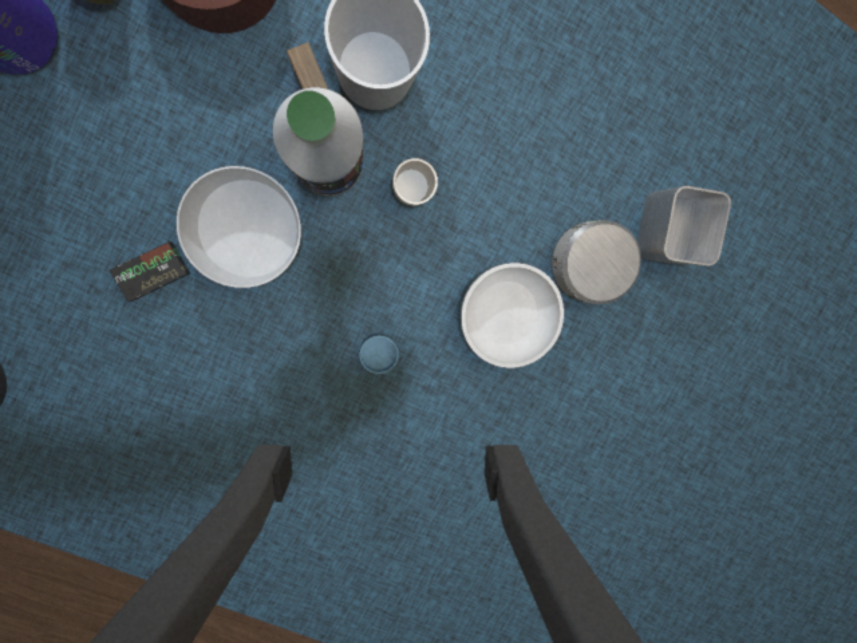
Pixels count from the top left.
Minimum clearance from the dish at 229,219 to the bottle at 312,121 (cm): 1.6
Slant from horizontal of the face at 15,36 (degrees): 90
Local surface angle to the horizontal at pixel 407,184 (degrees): 0
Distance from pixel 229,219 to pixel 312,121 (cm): 20.2
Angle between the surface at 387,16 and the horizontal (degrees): 86
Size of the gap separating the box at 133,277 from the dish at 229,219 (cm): 2.0
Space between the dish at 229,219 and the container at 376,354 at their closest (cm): 10.4
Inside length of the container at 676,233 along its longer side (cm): 6.9
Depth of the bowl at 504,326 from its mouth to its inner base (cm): 2.5
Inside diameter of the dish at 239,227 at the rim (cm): 10.4
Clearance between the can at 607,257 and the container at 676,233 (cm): 1.3
